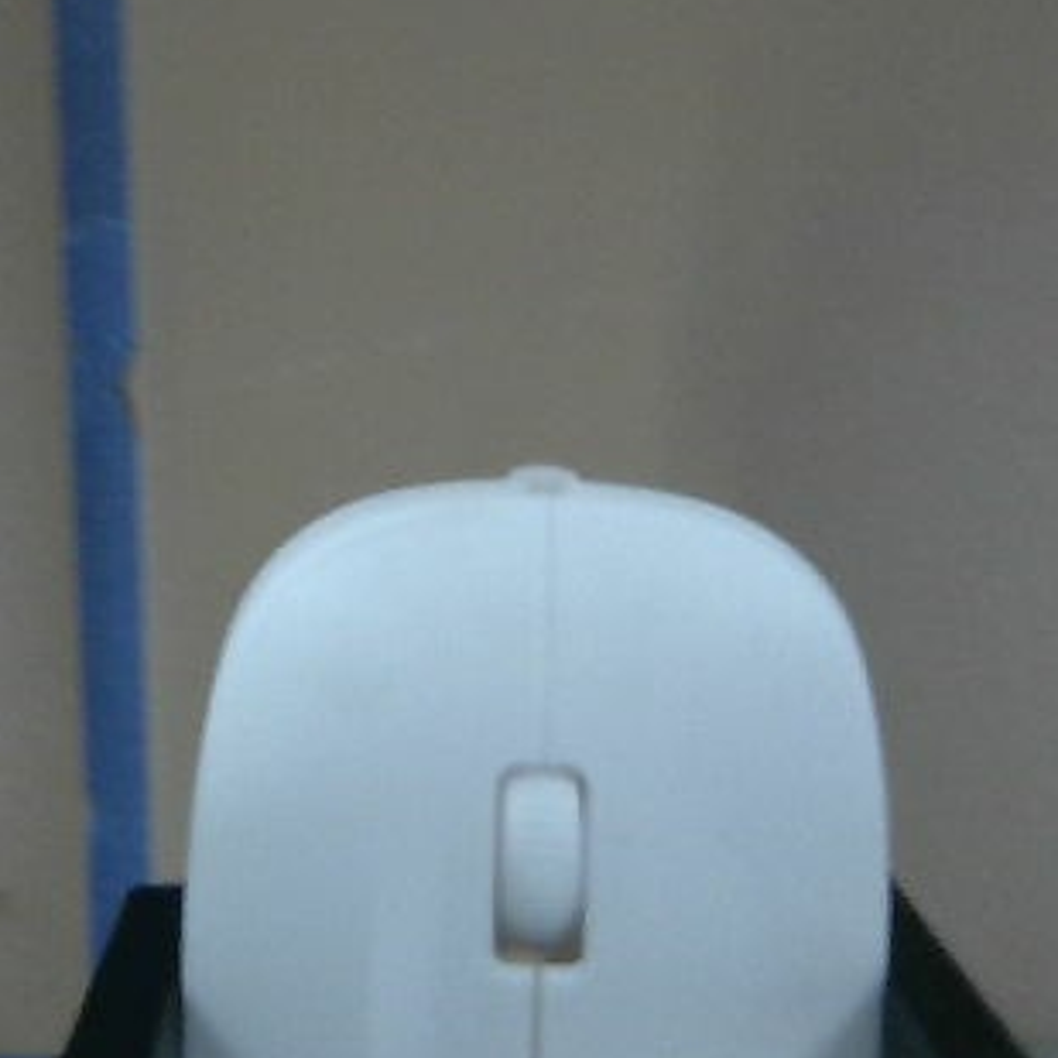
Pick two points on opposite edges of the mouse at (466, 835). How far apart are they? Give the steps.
Actual size ≈ 5.7 cm
Opposite edges: (193, 835), (885, 835)
Apparent size = 885 - 193 = 692 px
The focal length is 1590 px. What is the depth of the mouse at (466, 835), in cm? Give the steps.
Distance from the camera = focal length · actual size / apparent size = 1590 · 5.7 / 692 = 13.1 cm
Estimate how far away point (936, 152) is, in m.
0.23
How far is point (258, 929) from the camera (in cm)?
13.0
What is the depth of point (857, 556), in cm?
24.2
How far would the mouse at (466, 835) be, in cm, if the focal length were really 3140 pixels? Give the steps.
Distance from the camera = focal length · actual size / apparent size = 3140 · 5.7 / 692 = 25.9 cm
